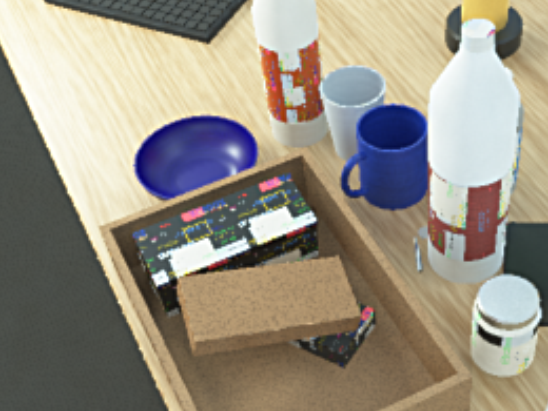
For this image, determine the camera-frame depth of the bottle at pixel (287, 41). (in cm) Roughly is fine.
approximately 112 cm

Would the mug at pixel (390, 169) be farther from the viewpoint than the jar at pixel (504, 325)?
yes

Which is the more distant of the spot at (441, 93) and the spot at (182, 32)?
the spot at (182, 32)

